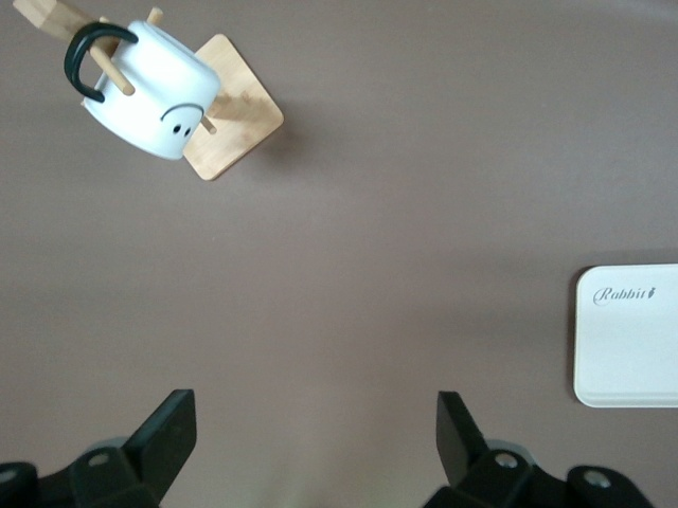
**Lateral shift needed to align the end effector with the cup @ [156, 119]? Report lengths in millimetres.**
149 millimetres left.

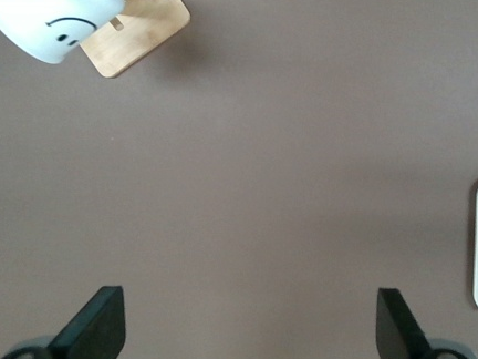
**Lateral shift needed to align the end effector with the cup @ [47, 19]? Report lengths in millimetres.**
182 millimetres left.

